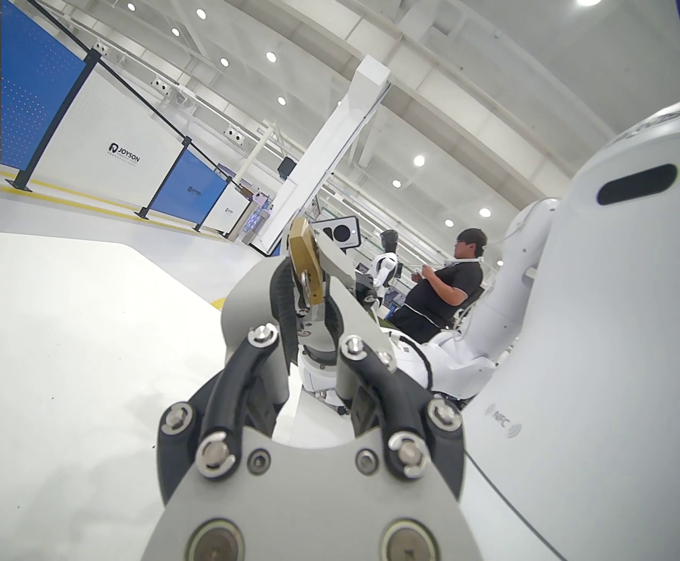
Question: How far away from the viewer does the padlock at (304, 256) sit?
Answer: The camera is 5.1 inches from the padlock at (304, 256).

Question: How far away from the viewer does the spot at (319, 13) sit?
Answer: The camera is 126.9 inches from the spot at (319, 13).

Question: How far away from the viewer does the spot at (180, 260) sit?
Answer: The camera is 105.1 inches from the spot at (180, 260).

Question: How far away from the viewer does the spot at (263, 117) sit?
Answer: The camera is 225.1 inches from the spot at (263, 117).

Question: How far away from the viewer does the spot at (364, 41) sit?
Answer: The camera is 129.0 inches from the spot at (364, 41).

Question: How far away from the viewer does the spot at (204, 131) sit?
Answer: The camera is 225.3 inches from the spot at (204, 131).

